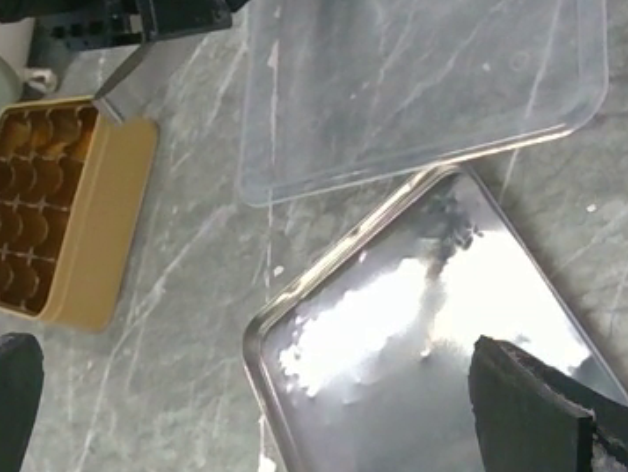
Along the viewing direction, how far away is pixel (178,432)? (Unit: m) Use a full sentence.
In this image, the depth of pixel (178,432) is roughly 0.515 metres.
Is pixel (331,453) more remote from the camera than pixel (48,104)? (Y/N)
N.
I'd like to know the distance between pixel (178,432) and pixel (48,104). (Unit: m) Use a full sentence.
The 3D distance between pixel (178,432) and pixel (48,104) comes to 0.308 metres.
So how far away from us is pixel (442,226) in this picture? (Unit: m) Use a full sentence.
Measured from the camera, pixel (442,226) is 0.423 metres away.
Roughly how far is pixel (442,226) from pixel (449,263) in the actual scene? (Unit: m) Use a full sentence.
The distance of pixel (442,226) from pixel (449,263) is about 0.022 metres.
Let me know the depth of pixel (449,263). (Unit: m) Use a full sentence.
The depth of pixel (449,263) is 0.414 metres.
